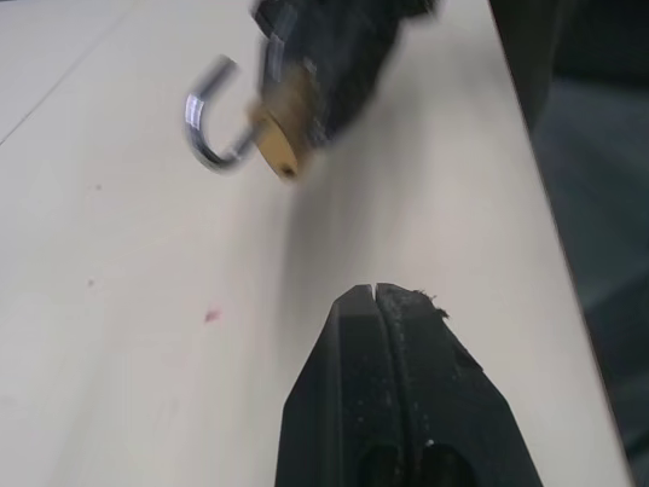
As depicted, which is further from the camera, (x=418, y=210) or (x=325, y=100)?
(x=418, y=210)

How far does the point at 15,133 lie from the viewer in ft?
1.209

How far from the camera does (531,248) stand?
0.689 ft

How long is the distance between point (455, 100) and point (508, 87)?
34 mm

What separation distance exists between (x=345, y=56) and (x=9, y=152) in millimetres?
322

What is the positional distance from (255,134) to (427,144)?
0.565 ft

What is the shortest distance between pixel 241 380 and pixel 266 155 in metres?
0.105

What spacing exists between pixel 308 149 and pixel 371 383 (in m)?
0.075

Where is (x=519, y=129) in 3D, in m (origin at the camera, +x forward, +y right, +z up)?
(0.265, 0.109, 0.064)

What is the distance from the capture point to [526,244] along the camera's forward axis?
21.2 cm

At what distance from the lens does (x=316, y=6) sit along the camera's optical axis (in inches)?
5.17

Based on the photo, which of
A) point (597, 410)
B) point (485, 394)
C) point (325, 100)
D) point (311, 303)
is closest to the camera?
point (485, 394)

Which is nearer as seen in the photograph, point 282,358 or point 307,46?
point 307,46

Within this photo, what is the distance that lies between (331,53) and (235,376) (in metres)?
0.128

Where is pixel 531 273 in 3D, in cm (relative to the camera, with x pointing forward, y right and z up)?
(20.1, 8.9, -1.3)

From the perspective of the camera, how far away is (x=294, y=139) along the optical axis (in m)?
0.119

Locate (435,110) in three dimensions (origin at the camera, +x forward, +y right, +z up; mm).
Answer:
(290, 68, 81)

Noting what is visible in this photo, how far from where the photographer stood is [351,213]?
24.2 centimetres

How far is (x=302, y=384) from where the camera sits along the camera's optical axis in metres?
0.069

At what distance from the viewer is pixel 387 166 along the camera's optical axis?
0.862 feet

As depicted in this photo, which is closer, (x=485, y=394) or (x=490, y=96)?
(x=485, y=394)

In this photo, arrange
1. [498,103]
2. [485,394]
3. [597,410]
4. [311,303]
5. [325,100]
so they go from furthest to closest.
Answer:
1. [498,103]
2. [311,303]
3. [597,410]
4. [325,100]
5. [485,394]

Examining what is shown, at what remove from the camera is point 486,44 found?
331mm
